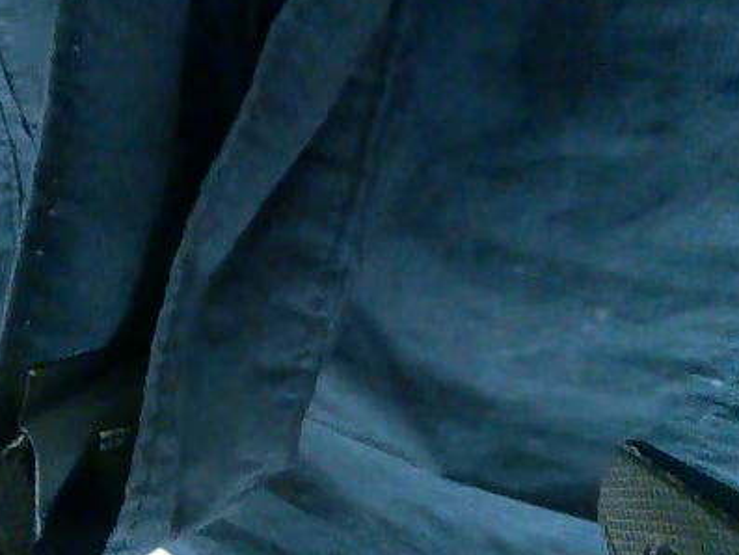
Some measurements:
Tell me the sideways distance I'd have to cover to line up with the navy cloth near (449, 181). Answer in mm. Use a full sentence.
The off-center distance of the navy cloth from the gripper centerline is 31 mm right.
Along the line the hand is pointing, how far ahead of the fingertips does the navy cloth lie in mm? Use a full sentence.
In the pointing direction, the distance still to close between the jaws and the navy cloth is 70 mm.
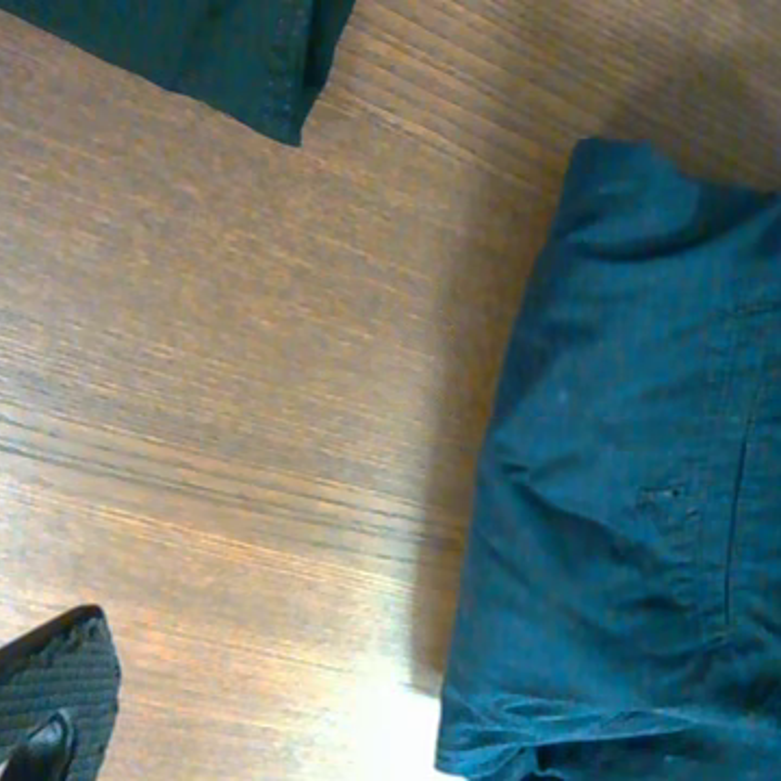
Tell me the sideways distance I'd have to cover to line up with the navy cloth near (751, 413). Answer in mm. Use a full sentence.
The off-center distance of the navy cloth near (751, 413) from the gripper centerline is 105 mm right.
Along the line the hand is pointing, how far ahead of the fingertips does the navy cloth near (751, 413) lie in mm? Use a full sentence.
In the pointing direction, the distance still to close between the jaws and the navy cloth near (751, 413) is 156 mm.
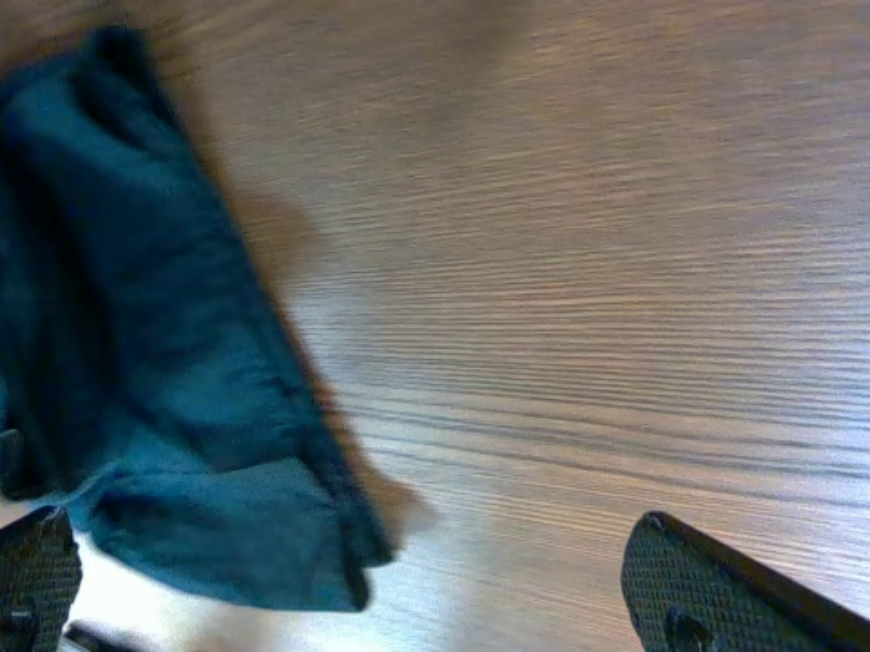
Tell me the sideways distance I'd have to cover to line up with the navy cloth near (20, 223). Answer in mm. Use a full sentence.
The off-center distance of the navy cloth near (20, 223) from the gripper centerline is 152 mm left.
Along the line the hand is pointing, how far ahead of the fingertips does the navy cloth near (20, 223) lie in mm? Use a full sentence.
In the pointing direction, the distance still to close between the jaws and the navy cloth near (20, 223) is 189 mm.
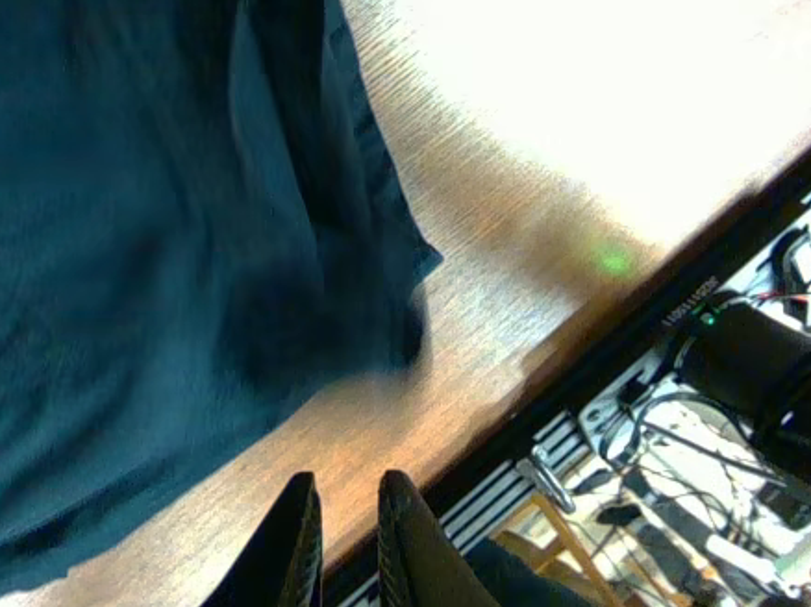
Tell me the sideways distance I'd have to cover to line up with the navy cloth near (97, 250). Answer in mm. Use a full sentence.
The off-center distance of the navy cloth near (97, 250) from the gripper centerline is 87 mm left.
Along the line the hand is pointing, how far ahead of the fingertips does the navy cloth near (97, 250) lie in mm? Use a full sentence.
In the pointing direction, the distance still to close between the jaws and the navy cloth near (97, 250) is 117 mm.
